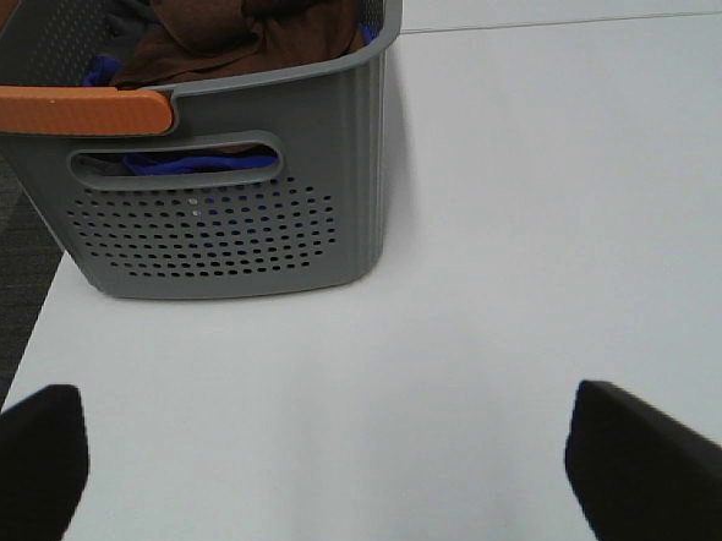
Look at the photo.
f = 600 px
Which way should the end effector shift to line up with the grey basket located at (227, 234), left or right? Left.
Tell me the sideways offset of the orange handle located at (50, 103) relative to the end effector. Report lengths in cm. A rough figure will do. Left 13 centimetres.
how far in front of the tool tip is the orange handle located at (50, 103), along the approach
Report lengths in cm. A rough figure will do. 21 centimetres.
